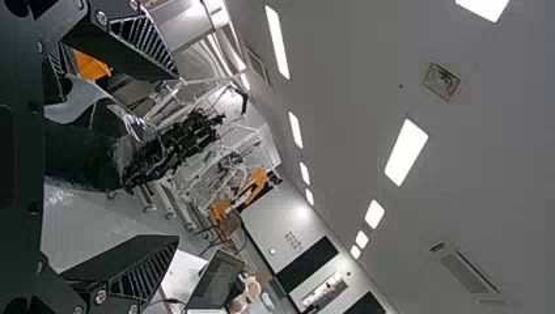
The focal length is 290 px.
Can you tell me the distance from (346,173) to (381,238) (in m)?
1.595

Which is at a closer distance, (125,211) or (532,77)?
(532,77)

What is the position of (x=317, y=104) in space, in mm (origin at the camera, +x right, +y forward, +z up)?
(533, 4284, 779)

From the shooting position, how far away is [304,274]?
7.796 meters

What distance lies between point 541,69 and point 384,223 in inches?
147.37

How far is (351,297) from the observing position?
780.9 centimetres

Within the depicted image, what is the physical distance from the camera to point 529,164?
6.314 ft

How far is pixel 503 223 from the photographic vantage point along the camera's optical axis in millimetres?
2477

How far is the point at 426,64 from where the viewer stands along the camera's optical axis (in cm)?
216.0

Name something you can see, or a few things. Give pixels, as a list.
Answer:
- packet (85,156)

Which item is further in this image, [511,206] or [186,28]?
[186,28]

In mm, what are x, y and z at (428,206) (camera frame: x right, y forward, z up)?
(1752, 3378, -603)

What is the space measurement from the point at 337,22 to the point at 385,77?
727 mm

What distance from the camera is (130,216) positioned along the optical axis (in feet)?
9.396

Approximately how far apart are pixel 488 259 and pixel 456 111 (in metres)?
1.839

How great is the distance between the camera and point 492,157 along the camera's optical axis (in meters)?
2.152

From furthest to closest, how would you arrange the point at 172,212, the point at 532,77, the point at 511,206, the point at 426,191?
the point at 172,212
the point at 426,191
the point at 511,206
the point at 532,77

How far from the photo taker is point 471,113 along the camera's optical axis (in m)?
2.069
